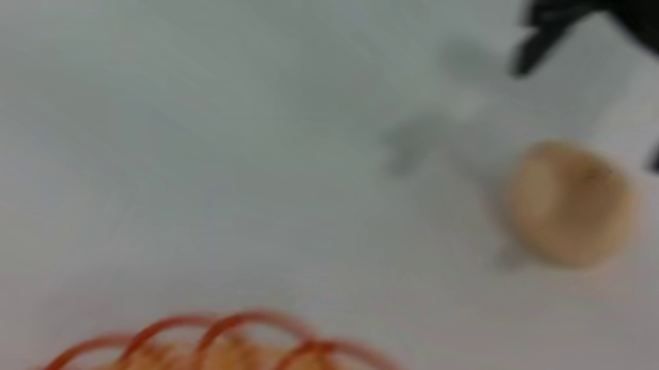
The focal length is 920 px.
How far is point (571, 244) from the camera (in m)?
0.46
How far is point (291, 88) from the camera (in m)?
0.52
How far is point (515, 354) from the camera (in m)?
0.41
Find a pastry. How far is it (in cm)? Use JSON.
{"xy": [570, 200], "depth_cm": 47.1}
